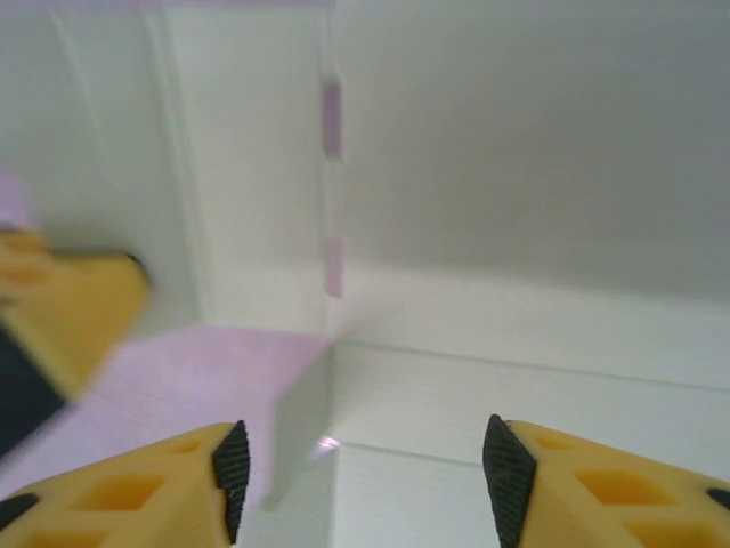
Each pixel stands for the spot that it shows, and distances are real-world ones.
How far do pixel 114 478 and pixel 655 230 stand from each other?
16.4 cm

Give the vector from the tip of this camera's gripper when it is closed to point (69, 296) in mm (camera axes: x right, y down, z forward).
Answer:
(-77, -30, 23)

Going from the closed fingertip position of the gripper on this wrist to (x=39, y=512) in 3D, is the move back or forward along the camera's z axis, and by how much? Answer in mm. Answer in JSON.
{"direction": "back", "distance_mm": 34}

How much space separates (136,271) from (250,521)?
5.88 inches

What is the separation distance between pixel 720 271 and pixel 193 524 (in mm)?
163

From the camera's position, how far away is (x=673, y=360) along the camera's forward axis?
0.148 metres

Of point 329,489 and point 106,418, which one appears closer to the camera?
point 329,489

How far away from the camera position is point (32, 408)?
4.49 inches

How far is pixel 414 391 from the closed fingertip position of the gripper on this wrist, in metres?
0.094

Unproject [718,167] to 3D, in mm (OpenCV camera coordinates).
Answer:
(111, -33, 137)

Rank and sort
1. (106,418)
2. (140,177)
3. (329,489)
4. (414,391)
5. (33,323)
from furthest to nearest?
(106,418) > (329,489) > (414,391) > (140,177) > (33,323)

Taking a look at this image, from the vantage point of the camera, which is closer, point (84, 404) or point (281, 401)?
point (281, 401)

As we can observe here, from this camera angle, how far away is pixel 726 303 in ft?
0.465

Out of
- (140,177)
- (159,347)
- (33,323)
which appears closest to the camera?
(33,323)

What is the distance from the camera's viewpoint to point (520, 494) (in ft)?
0.252

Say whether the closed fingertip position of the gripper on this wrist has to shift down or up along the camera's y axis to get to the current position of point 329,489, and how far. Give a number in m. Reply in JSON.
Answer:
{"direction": "down", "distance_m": 0.062}

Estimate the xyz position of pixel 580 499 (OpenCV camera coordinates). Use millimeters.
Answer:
(30, 30, 60)

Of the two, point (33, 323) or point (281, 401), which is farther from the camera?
point (281, 401)

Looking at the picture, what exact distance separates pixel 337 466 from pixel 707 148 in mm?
182

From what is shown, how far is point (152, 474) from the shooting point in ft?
0.226

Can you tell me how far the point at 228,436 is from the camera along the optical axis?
0.084 meters

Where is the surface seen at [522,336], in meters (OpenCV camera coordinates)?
(0.061, 0.023, 0.167)

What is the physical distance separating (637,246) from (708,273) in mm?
22

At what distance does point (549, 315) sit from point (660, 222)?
47 mm

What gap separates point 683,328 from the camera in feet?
0.480

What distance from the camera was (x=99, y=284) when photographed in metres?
0.125

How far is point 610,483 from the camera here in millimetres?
70
